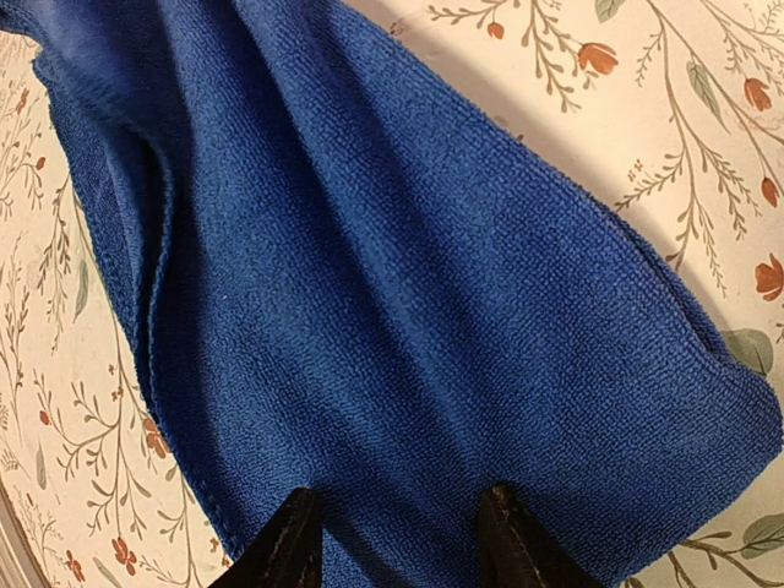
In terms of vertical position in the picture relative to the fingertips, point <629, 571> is further down.
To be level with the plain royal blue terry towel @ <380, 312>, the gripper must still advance 0.02 m.
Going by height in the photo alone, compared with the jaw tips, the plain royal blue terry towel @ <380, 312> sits higher.
